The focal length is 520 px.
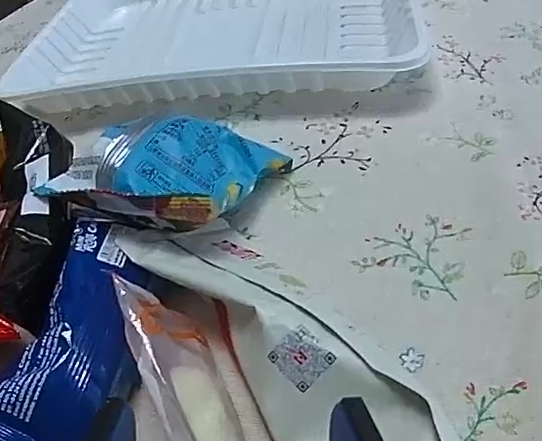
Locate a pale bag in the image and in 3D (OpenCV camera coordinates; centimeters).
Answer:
[312,336], at (1.3, 3.4, 15.2)

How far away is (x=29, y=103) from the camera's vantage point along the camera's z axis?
0.306 m

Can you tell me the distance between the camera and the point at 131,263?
195 mm

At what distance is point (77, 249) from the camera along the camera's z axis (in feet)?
0.627

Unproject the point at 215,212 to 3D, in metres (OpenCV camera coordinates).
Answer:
(-0.021, -0.003, 0.194)

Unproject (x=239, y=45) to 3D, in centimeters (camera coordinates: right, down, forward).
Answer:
(-2.0, -12.2, 34.6)

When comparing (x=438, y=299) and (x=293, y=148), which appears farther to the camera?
(x=293, y=148)

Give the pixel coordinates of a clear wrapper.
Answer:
(202, 411)

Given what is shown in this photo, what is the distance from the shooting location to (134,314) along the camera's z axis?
0.163 meters

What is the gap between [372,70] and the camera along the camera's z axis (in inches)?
10.13

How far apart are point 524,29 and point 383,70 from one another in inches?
5.95

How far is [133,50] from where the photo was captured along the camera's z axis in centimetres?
37.1

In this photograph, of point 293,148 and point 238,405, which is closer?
point 238,405

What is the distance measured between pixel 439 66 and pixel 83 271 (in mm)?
239

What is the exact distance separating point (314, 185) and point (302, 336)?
107mm

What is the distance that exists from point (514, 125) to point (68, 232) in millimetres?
229

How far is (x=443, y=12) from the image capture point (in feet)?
1.137

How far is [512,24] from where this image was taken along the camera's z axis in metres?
0.327

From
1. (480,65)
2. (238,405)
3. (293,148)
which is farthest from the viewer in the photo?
(480,65)
